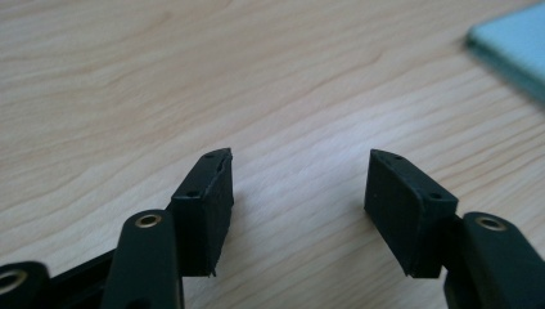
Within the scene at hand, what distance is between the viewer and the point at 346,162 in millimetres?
119

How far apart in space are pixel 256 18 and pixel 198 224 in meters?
0.147

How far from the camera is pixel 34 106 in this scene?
137 mm

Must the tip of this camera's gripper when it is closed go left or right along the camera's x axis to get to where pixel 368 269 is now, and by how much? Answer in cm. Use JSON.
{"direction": "right", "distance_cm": 2.4}

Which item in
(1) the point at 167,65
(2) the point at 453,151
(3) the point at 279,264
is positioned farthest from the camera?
(1) the point at 167,65

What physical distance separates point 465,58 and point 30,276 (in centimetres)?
19.8

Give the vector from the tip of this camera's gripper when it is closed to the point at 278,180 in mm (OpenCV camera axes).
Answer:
(-7, 3, 1)

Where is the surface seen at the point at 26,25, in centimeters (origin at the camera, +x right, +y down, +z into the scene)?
(-15.1, -8.0, 17.1)

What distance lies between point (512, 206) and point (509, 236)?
0.064m

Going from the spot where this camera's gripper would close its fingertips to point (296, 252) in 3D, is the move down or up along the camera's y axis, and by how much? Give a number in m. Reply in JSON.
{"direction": "down", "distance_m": 0.028}

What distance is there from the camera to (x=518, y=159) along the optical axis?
11.9 centimetres

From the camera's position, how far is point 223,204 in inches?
3.22

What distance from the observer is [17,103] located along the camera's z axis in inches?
5.41

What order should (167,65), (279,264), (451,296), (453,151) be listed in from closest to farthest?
(451,296)
(279,264)
(453,151)
(167,65)

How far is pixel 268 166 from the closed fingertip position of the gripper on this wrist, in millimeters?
13

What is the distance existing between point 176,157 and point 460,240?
10.4 cm

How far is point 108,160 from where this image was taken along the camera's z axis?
0.120 metres

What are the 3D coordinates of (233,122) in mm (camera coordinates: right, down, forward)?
(-18, -15, 131)

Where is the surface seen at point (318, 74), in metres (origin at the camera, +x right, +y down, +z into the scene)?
(0.024, -0.043, 0.147)

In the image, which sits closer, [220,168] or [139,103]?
[220,168]

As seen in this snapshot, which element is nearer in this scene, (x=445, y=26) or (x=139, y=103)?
(x=139, y=103)

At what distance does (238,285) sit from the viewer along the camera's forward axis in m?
0.095

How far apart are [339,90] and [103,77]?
0.124m

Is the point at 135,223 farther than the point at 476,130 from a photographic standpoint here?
No

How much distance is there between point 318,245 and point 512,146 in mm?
100

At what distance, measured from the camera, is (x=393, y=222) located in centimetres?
7.9

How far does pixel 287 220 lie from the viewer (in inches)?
4.18
